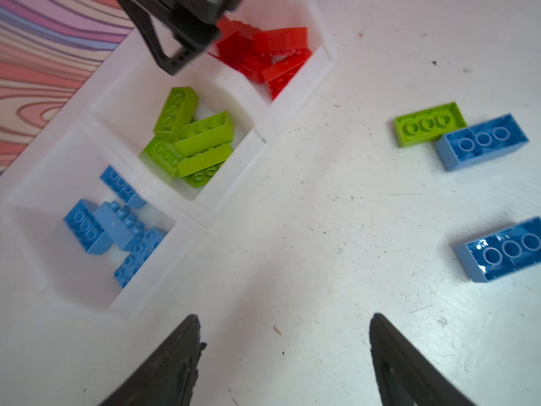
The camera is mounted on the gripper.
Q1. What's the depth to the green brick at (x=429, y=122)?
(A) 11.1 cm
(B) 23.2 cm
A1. B

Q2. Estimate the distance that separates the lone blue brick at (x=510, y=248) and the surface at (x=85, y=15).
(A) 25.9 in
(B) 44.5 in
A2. A

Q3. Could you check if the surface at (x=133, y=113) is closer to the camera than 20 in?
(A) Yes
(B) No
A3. A

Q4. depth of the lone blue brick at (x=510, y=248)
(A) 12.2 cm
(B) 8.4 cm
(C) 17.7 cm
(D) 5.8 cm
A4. C

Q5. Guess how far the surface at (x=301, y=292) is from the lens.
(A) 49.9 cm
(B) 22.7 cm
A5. B

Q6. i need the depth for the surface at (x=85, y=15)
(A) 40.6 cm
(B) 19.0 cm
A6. A

